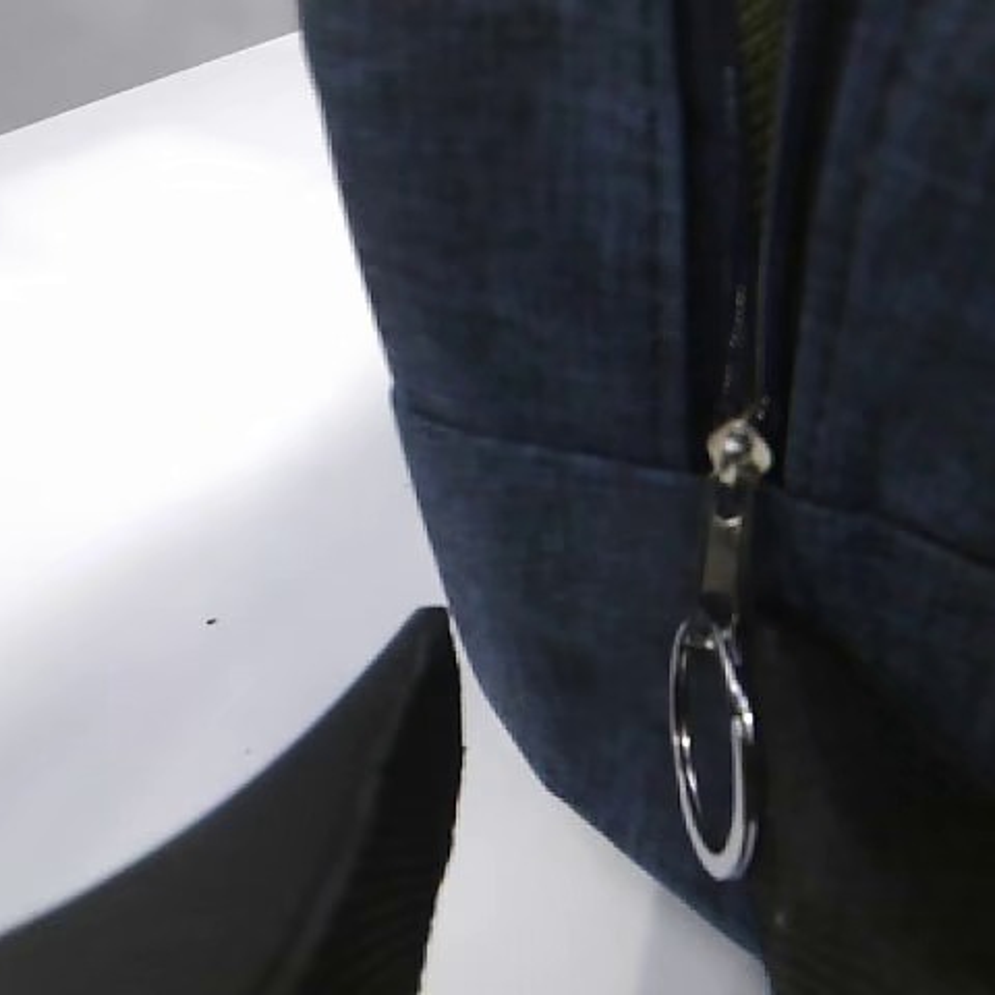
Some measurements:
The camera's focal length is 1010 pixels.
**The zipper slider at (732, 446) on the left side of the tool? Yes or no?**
no

